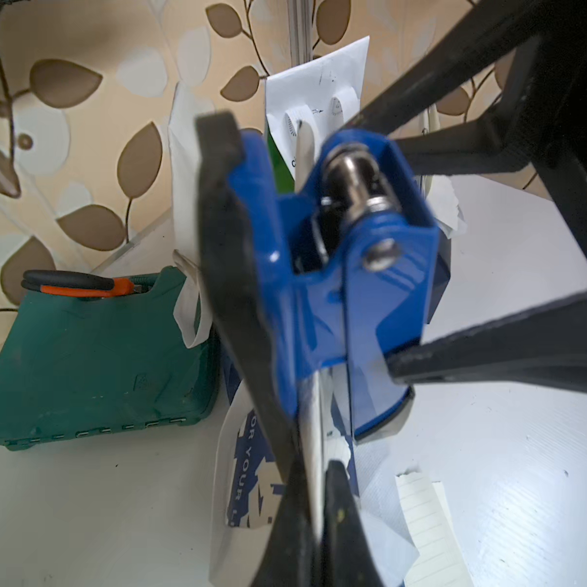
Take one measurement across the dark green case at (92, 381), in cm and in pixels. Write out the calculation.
Physical size: about 15.9 cm
Edges: (81, 299), (100, 433)
Size in pixels = sqrt((100 - 81)^2 + (433 - 299)^2) = 135 px
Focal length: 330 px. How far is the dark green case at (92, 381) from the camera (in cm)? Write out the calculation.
Depth = focal length * physical size / size in pixels = 330 * 15.9 / 135 = 38.9 cm
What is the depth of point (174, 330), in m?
0.38
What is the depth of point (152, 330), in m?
0.39
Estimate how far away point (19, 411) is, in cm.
33.7
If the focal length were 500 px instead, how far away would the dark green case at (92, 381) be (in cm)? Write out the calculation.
Depth = focal length * physical size / size in pixels = 500 * 15.9 / 135 = 58.9 cm
